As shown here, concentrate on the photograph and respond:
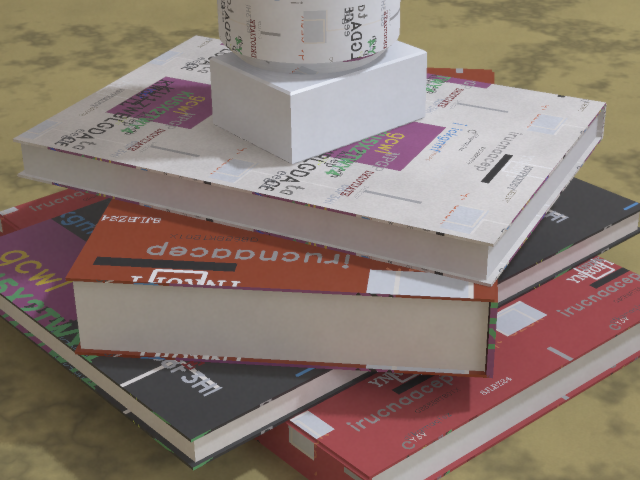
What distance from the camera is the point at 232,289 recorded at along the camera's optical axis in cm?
37.0

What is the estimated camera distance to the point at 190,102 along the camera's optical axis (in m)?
0.456

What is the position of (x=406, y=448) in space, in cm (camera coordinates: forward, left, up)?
(36.0, -2.5, -6.0)

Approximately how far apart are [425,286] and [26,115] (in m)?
0.326

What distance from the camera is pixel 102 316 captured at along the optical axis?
38.0cm

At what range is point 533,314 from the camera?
1.390ft

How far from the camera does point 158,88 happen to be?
0.469 m

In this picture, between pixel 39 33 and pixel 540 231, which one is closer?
pixel 540 231

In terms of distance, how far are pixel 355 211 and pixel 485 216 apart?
0.129 feet

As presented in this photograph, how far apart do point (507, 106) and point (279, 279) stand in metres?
0.127

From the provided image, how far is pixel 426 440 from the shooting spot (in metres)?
0.363

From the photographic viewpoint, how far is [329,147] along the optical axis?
1.358ft

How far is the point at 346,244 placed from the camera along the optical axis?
38.4cm

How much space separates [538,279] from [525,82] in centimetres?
24.1

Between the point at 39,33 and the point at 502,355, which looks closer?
the point at 502,355

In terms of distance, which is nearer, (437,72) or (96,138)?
(96,138)

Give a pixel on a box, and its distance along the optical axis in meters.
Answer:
[318, 102], 0.403 meters

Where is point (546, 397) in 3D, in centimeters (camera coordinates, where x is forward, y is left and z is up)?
(40.1, -7.3, -5.1)
